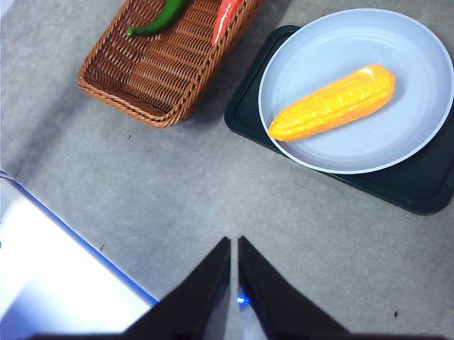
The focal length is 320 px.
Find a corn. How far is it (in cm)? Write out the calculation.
Position in the image: (355, 95)
Opposite edges: (322, 88), (341, 124)
Span in the image = √((341 − 322)² + (124 − 88)²) = 41 px
Actual span ≈ 4.3 cm
Distance = focal length × actual span / span in the image = 320 × 4.3 / 41 = 33.6 cm
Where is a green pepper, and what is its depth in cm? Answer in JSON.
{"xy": [158, 25], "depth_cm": 46.4}
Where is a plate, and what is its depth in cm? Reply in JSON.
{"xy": [345, 40], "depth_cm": 38.8}
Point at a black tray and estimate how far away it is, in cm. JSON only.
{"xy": [418, 184], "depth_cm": 31.7}
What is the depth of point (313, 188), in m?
0.355
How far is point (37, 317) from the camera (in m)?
0.419
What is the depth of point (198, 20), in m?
0.475
